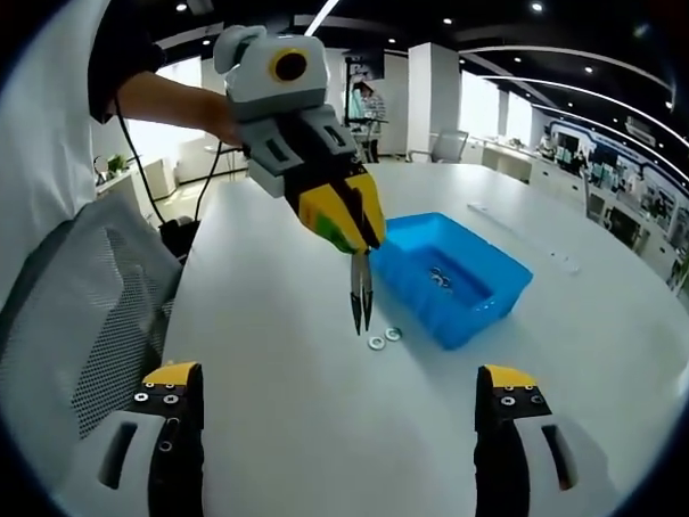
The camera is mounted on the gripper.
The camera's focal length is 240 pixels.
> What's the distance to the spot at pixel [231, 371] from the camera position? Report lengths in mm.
170 millimetres
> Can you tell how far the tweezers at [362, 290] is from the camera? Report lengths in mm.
160 millimetres
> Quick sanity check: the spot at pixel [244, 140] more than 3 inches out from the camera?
yes
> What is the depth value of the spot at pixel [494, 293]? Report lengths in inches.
9.5 inches
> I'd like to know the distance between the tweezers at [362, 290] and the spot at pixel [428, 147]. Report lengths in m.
4.308 metres
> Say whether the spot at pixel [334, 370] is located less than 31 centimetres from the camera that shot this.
yes
